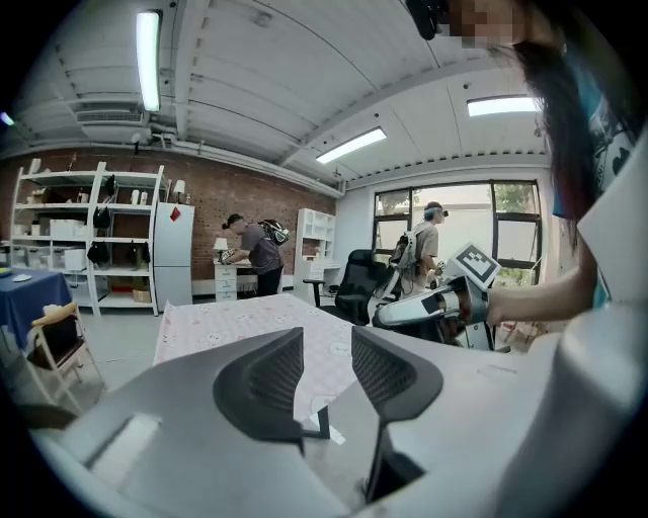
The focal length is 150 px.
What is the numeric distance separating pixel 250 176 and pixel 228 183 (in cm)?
46.7

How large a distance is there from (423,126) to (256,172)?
2997 millimetres

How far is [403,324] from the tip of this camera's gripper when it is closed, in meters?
0.114

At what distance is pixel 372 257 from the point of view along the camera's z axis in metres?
1.377

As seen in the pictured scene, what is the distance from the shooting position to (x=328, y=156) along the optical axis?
84.70 inches

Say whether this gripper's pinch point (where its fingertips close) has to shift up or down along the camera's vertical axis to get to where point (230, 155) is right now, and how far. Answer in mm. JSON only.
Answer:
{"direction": "up", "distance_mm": 1699}

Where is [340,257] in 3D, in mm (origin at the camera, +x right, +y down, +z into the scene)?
(432, 70, 4143)

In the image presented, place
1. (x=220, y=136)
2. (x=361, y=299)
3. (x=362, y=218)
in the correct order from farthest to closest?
(x=362, y=218) → (x=220, y=136) → (x=361, y=299)

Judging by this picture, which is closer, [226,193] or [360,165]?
[226,193]

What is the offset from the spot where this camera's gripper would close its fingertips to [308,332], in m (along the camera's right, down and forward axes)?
(-0.071, 0.244, 0.436)

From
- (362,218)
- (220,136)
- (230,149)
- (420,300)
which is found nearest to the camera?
(420,300)

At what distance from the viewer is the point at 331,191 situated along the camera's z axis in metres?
3.612

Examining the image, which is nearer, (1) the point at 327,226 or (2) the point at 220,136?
(2) the point at 220,136

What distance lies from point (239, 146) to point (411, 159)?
10.686ft

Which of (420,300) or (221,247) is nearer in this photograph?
(420,300)

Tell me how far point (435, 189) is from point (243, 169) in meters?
3.901

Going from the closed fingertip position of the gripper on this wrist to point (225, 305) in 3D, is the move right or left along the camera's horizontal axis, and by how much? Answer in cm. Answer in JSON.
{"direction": "left", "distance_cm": 51.9}

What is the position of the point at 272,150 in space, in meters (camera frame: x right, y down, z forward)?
(-0.997, -2.014, 2.511)

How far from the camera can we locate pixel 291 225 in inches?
133.23

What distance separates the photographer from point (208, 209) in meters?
2.224

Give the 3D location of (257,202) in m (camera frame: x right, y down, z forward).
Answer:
(-1.344, -1.044, 2.824)

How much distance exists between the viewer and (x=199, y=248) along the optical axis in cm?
220.0

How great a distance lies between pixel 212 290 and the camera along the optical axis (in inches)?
92.86

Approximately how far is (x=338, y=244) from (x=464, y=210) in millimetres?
3043

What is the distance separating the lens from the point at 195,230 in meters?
2.127

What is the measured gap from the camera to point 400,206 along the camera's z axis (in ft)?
10.547

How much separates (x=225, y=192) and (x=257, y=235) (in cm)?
156.8
